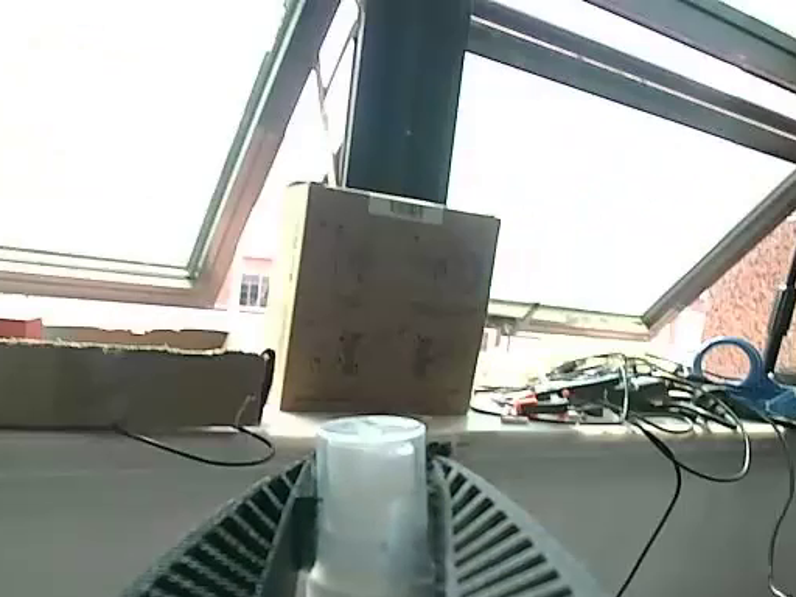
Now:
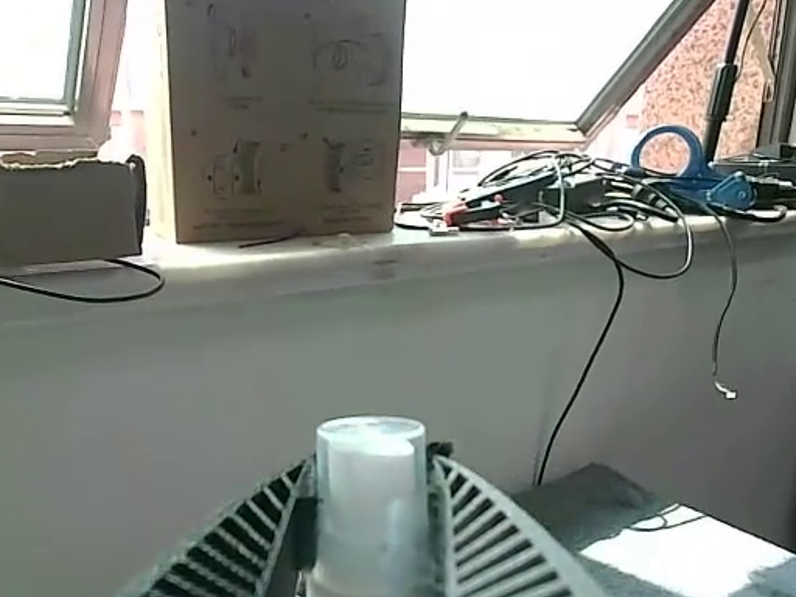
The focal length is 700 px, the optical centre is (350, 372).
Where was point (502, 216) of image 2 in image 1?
[569, 409]
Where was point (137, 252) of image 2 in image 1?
[256, 423]
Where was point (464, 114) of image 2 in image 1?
[536, 304]
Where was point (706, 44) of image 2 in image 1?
[769, 261]
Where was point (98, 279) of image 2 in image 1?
[218, 440]
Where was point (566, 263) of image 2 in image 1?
[626, 458]
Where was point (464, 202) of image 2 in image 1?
[533, 394]
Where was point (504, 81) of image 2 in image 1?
[575, 276]
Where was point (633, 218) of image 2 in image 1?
[692, 421]
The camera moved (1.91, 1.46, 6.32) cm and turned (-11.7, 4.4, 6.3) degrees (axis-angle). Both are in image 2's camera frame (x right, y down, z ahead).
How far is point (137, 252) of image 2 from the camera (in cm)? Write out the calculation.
Match in image 1: (256, 423)
Lens distortion: small
With the camera's turn undone = (256, 423) rotated by (11.7, -4.4, -6.3) degrees = (198, 293)
Parallax in x = 198 - 137 = 61 px
Pixels from centre = 198 - 350 = -152 px
Depth = (focal length * move right - pixels from centre * move ahead) / parallax = (700 * 1.91 - (-152) * 6.32) / 61 = (1337 - (-960.64)) / 61 = 2297.64 / 61 = 37.7 cm
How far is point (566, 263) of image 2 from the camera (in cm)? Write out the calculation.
Match in image 1: (626, 458)
Lens distortion: small
With the camera's turn undone = (626, 458) rotated by (11.7, -4.4, -6.3) degrees = (565, 287)
Parallax in y = 287 - 263 = 24 px
Pixels from centre = 287 - 372 = -85 px
Depth = (focal length * move down - pixels from centre * move ahead) / parallax = (700 * 1.46 - (-85) * 6.32) / 24 = (1022 - (-537.2)) / 24 = 1559.2 / 24 = 65.0 cm
